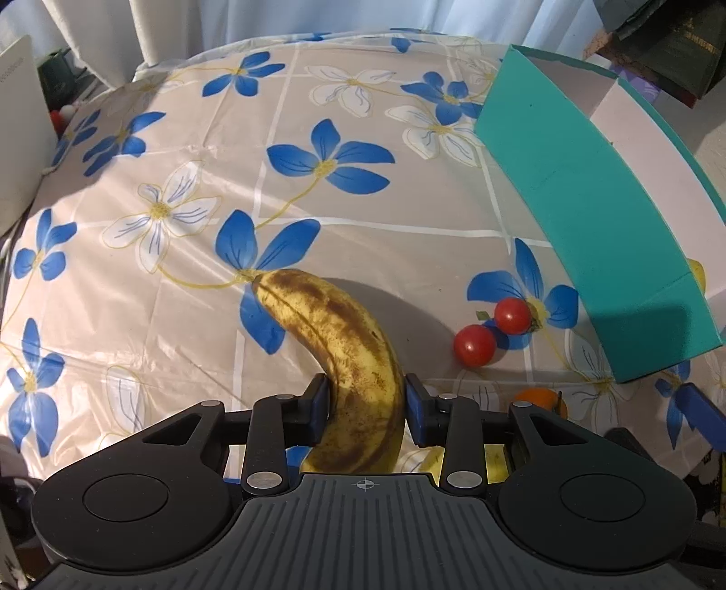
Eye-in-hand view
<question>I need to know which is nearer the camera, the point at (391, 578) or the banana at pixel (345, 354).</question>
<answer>the point at (391, 578)</answer>
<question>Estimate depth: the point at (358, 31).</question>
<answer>382mm</answer>
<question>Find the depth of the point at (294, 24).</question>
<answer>387mm</answer>
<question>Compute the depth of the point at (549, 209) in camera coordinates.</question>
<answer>253mm</answer>
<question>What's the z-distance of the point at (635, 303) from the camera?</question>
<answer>190mm</answer>
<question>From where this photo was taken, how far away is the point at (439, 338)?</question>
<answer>223mm</answer>
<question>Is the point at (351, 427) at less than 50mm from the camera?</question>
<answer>no</answer>
